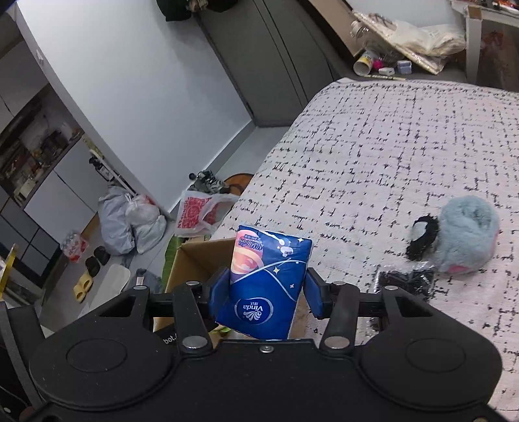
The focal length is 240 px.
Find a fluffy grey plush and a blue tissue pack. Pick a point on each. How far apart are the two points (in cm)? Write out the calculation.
Fluffy grey plush: pixel (469, 221), depth ≈ 18.9 cm
Blue tissue pack: pixel (269, 261), depth ≈ 13.2 cm
Gap in the image plane ≈ 21.3 cm
Depth gap = 18.9 − 13.2 = 5.7 cm
Distance = √(gap in the image plane² + depth gap²) = √(21.3² + 5.7²) = 22.0 cm
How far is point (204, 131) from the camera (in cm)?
141.4
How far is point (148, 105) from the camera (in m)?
1.095
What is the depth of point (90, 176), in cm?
183.4
